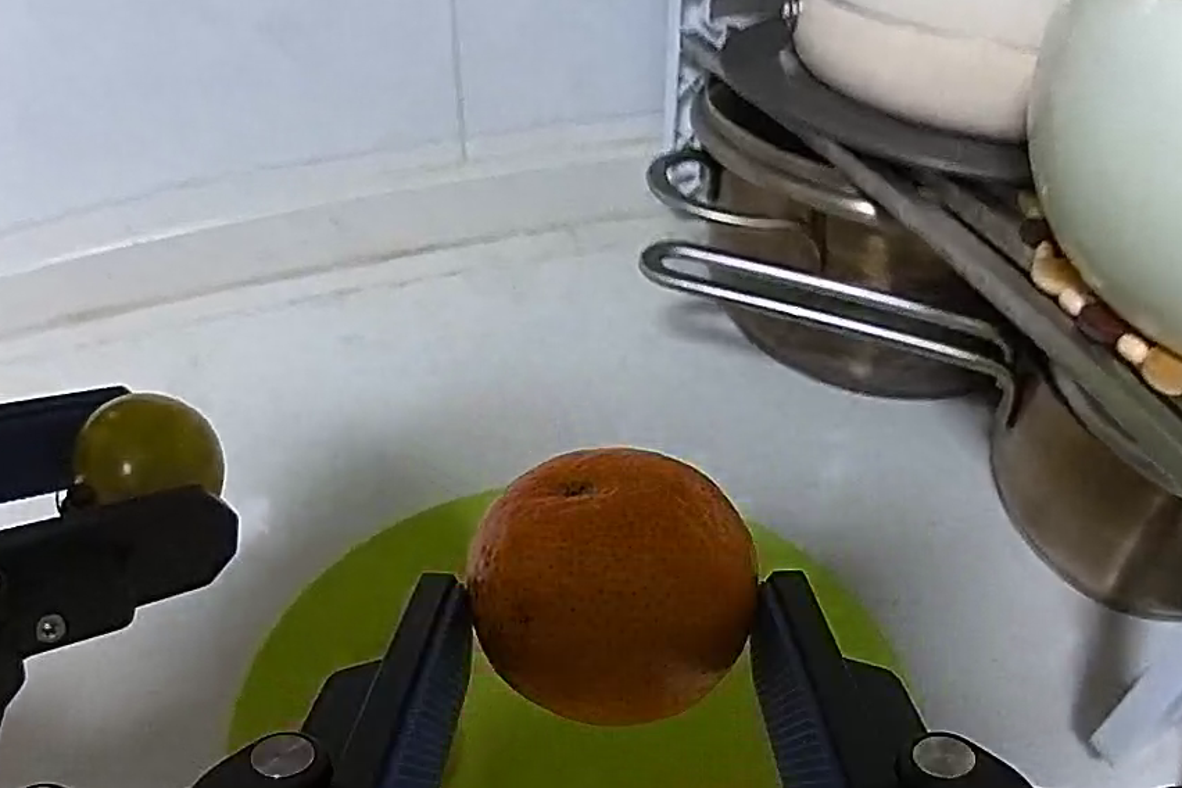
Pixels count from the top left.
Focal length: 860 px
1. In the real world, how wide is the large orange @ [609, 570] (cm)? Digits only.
3.9
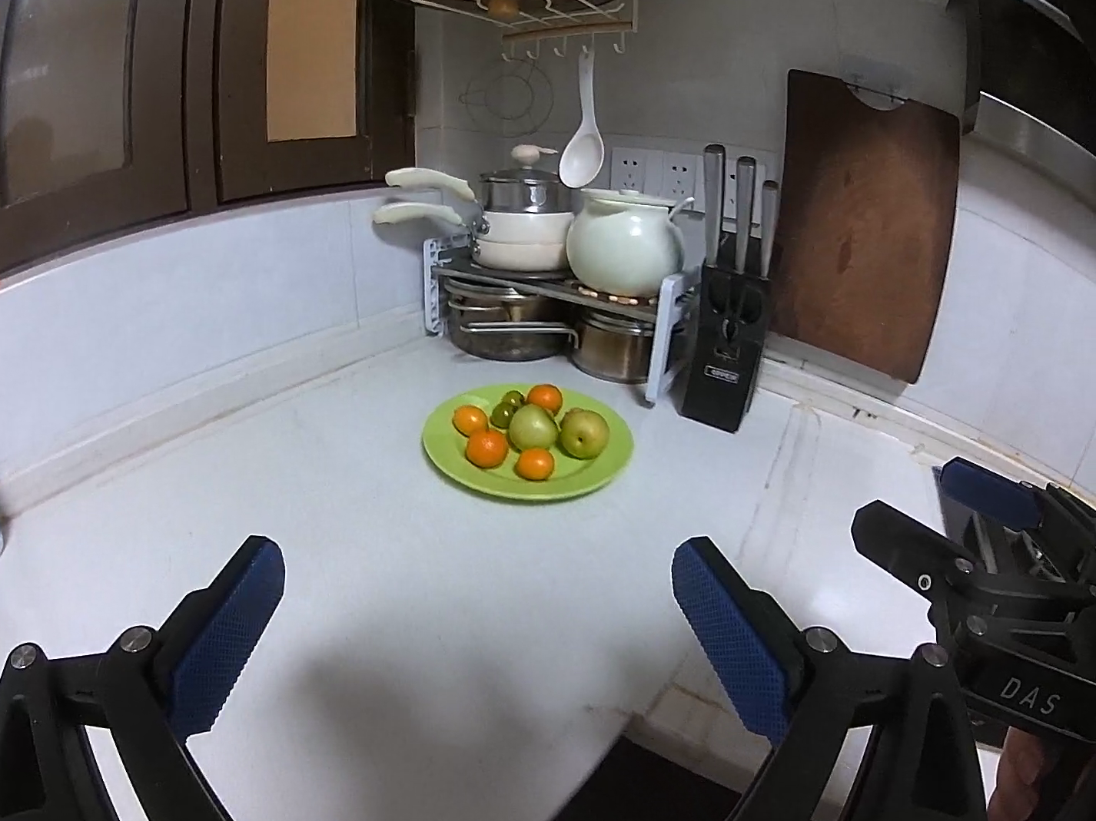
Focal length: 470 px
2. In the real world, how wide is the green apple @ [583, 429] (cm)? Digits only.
5.0
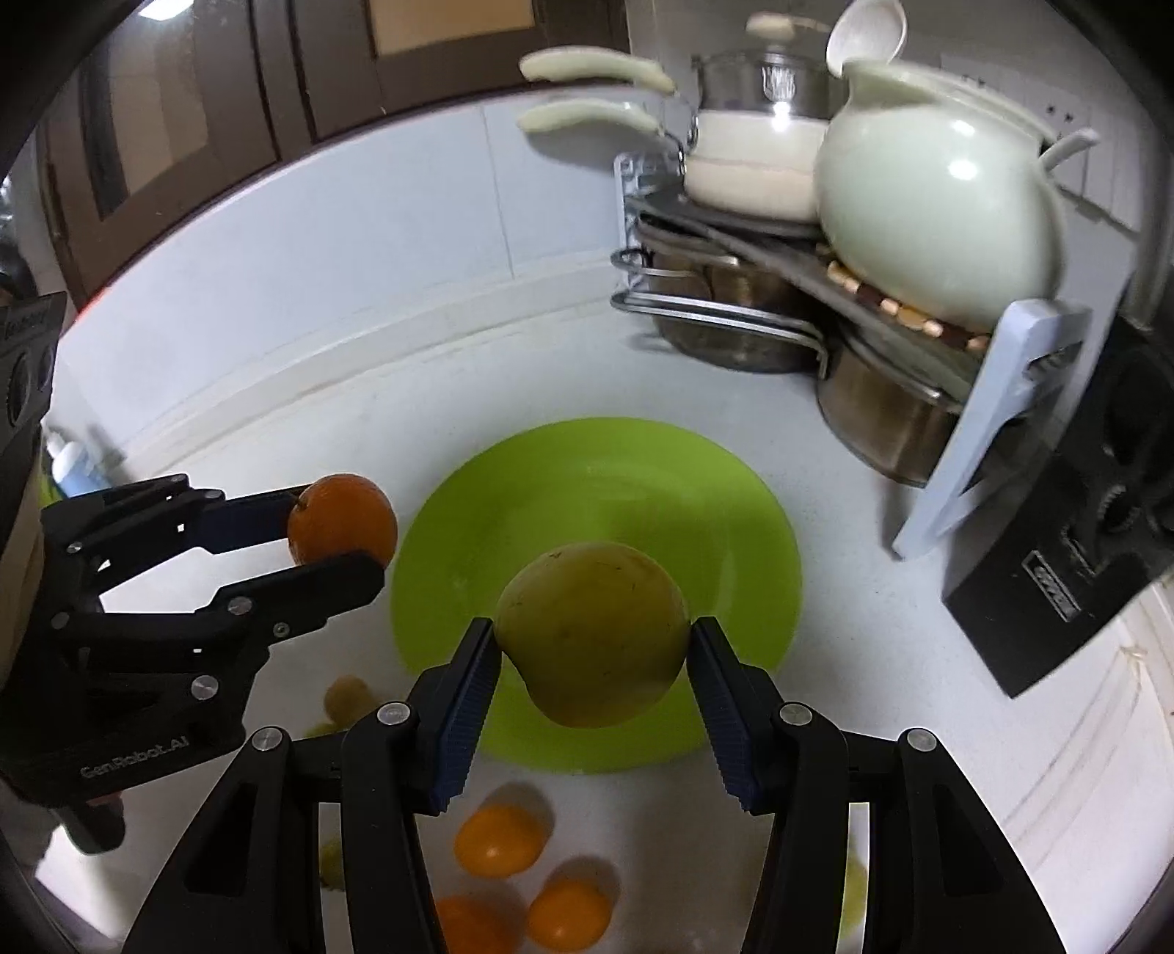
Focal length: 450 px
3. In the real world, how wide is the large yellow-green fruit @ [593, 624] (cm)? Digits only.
4.3
